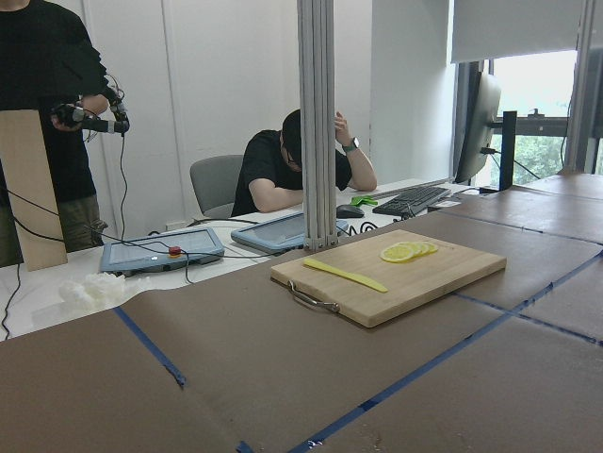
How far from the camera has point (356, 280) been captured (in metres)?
0.668

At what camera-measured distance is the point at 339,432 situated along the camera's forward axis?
1.297ft

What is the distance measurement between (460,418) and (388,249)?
399mm

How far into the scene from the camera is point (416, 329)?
0.561 meters

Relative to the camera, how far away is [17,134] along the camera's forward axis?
1045 millimetres

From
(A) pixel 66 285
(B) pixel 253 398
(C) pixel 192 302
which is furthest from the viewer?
(A) pixel 66 285

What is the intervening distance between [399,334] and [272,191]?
3.669ft

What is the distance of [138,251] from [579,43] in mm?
1601

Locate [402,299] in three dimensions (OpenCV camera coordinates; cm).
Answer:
(13.9, 9.7, 60.5)

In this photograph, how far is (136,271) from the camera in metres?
1.057

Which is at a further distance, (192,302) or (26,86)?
(26,86)

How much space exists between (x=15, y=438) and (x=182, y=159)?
242.0 centimetres

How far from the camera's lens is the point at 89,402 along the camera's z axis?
0.450 m

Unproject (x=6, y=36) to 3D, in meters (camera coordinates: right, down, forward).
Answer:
(-0.908, -0.591, 1.334)

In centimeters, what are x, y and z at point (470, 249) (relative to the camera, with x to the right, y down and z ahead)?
(30.3, 3.7, 78.9)

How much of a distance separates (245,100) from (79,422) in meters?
2.680

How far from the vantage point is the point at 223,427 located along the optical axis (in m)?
0.408

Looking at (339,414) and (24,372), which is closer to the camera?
(339,414)

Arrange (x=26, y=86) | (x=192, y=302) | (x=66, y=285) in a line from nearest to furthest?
(x=192, y=302), (x=66, y=285), (x=26, y=86)

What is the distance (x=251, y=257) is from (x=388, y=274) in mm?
529

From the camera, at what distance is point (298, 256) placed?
81.7 cm

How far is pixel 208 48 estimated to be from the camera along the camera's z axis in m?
2.656

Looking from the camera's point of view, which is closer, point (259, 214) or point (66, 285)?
point (66, 285)
